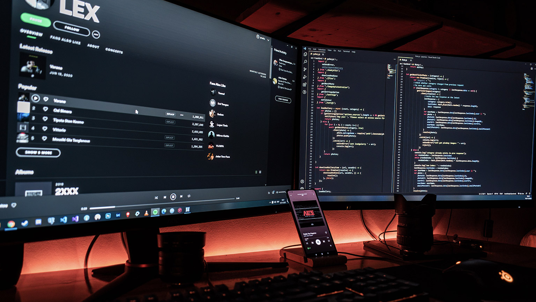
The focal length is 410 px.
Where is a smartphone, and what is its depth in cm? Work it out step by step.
Position in the image: (311, 223)
Endpoints: (297, 189), (323, 255)
Apparent size = √((323 - 297)² + (255 - 189)²) = 71 px
Actual size ≈ 13.6 cm
Depth = focal length × actual size / apparent size = 410 × 13.6 / 71 = 78.5 cm
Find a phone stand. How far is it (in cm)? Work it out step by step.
Position in the image: (312, 260)
Endpoints: (279, 253), (345, 262)
Apparent size = √((345 - 279)² + (262 - 253)²) = 67 px
Actual size ≈ 12.5 cm
Depth = focal length × actual size / apparent size = 410 × 12.5 / 67 = 76.5 cm
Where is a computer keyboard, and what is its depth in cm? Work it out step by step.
Position in the image: (302, 289)
Endpoints: (118, 300), (420, 287)
Apparent size = √((420 - 118)² + (300 - 287)²) = 302 px
Actual size ≈ 40.2 cm
Depth = focal length × actual size / apparent size = 410 × 40.2 / 302 = 54.6 cm
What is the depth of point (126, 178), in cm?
60.1
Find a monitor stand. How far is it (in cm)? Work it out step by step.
Position in the image: (430, 254)
Endpoints: (363, 244), (486, 254)
Apparent size = √((486 - 363)² + (254 - 244)²) = 123 px
Actual size ≈ 26.4 cm
Depth = focal length × actual size / apparent size = 410 × 26.4 / 123 = 88.0 cm
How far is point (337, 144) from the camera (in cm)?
88.1
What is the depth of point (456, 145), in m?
0.932
